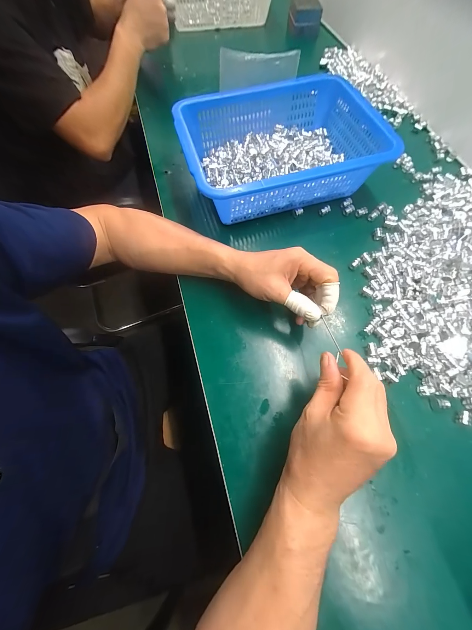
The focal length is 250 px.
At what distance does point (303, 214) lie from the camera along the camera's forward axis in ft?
1.396

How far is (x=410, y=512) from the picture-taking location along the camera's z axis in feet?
0.863

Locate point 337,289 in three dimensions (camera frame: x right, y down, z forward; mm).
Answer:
(112, -28, 277)

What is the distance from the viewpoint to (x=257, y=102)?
43.2 cm

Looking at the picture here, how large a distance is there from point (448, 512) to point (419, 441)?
67mm

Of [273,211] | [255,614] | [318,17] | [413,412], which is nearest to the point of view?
[255,614]

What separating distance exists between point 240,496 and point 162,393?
32.9 centimetres

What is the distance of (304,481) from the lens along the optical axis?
206mm

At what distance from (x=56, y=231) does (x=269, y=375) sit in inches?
12.18

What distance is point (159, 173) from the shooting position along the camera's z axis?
46.9 cm

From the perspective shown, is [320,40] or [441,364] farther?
[320,40]

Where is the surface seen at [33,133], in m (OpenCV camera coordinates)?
(-0.419, -0.376, 0.518)

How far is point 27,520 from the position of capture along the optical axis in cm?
21.7

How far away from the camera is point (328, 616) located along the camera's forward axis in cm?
23.8

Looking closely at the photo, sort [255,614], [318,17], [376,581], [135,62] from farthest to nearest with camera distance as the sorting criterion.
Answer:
[318,17] > [135,62] > [376,581] > [255,614]

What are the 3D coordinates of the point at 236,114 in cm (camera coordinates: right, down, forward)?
(0.2, -34.8, 43.4)

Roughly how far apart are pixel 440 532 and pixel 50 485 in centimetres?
40.1

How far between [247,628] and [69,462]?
23.9 cm

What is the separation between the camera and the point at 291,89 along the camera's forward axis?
0.429 metres

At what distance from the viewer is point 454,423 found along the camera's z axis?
29.4 cm

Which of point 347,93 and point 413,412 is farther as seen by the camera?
point 347,93

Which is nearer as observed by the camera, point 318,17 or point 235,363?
point 235,363

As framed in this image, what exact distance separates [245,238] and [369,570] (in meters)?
0.436
